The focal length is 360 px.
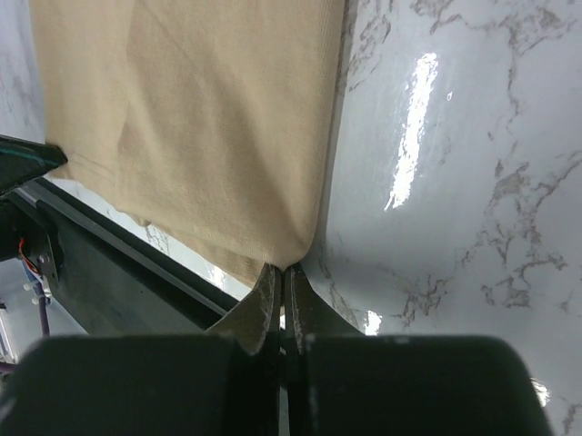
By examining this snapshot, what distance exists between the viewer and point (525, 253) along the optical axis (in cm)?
9.5

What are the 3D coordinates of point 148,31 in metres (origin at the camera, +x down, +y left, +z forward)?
(-0.086, 0.065, 0.161)

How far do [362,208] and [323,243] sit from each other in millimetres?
24

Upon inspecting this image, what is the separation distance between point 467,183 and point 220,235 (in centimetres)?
10.0

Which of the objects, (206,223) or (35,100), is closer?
(206,223)

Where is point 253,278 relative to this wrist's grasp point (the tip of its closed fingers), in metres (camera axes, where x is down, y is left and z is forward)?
(0.007, 0.015, 0.016)

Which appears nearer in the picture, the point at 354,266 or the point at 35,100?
the point at 354,266

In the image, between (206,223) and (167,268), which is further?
(167,268)

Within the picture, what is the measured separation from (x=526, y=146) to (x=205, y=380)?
0.094 metres

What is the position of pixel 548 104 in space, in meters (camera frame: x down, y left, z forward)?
(-0.027, -0.062, 0.083)

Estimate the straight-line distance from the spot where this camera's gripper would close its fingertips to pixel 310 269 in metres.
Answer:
0.011

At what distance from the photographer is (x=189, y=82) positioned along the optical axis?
15.2 centimetres

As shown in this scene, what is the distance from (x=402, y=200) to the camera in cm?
11.3

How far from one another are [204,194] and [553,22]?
130mm

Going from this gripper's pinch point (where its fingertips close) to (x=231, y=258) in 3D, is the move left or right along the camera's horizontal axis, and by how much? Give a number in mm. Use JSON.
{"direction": "left", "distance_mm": 26}

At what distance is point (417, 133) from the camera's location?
105mm

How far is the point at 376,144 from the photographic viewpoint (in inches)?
4.47

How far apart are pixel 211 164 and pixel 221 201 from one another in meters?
0.016

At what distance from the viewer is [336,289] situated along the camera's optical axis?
142mm

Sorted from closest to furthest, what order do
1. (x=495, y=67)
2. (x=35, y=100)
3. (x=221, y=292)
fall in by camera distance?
(x=495, y=67) < (x=221, y=292) < (x=35, y=100)

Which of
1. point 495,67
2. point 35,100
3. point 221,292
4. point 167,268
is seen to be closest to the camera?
point 495,67

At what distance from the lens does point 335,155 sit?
12.5 centimetres

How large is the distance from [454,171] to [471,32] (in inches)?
1.41

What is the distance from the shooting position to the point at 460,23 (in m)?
0.090

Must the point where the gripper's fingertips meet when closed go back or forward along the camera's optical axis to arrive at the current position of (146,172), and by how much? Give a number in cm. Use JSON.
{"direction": "forward", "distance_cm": 3.8}

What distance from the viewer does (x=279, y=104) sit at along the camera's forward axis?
12.8 centimetres

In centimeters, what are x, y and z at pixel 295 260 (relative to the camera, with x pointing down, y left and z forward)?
(1.6, -0.2, 14.0)
